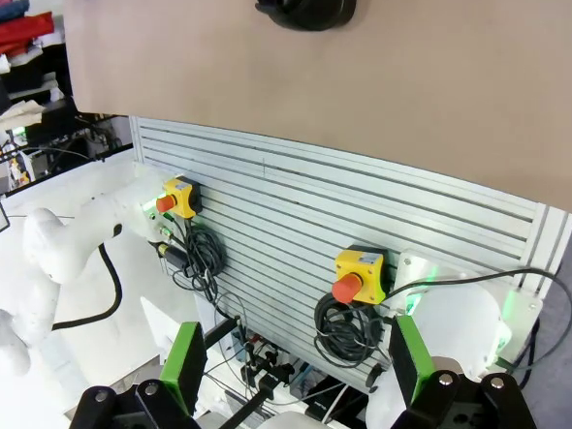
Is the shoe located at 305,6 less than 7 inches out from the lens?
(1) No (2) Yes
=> 1
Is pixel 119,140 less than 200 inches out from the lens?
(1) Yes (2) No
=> 1
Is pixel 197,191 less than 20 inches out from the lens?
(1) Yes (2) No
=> 2
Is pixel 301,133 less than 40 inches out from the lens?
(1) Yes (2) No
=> 1
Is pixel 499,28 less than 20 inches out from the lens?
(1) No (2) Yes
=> 2
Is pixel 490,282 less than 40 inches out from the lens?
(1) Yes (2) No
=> 1
